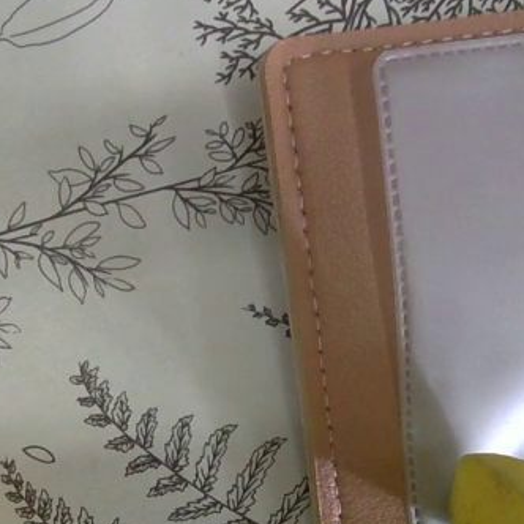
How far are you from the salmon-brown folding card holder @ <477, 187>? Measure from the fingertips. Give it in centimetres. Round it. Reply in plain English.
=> Straight-line range from the fingertips to the salmon-brown folding card holder @ <477, 187>: 6 centimetres.
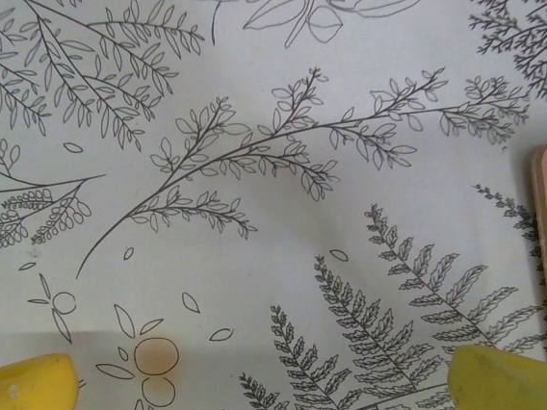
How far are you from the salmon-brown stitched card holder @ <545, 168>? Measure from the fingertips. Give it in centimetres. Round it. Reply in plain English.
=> Straight-line range from the fingertips to the salmon-brown stitched card holder @ <545, 168>: 9 centimetres.
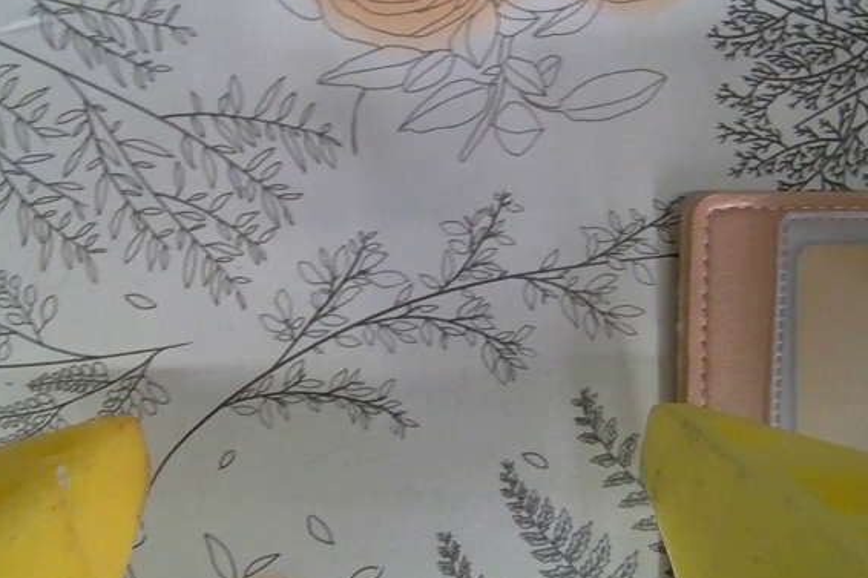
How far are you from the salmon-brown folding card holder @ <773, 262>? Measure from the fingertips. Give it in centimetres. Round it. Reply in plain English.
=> Straight-line range from the fingertips to the salmon-brown folding card holder @ <773, 262>: 8 centimetres.
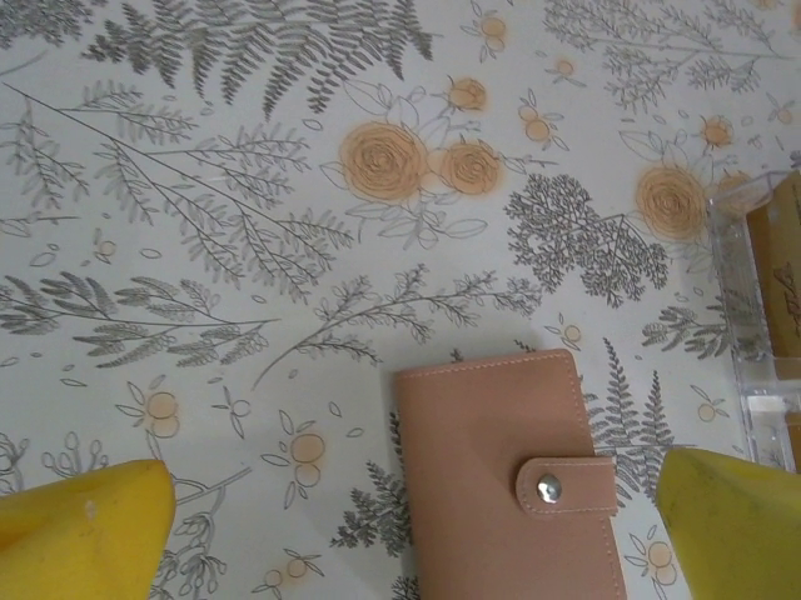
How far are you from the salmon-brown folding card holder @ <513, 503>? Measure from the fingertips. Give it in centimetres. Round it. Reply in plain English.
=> Straight-line range from the fingertips to the salmon-brown folding card holder @ <513, 503>: 10 centimetres.
